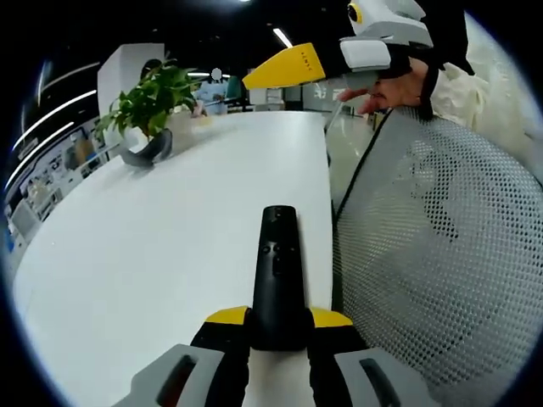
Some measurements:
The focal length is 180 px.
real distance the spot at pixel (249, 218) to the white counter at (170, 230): 10.5 cm
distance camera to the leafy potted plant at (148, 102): 32.3 cm
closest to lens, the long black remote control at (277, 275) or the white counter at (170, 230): the long black remote control
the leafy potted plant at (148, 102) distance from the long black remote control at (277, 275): 56.2 cm
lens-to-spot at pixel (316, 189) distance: 26.0 cm
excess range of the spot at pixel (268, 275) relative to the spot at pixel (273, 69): 4.2 cm
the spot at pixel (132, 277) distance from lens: 13.6 cm
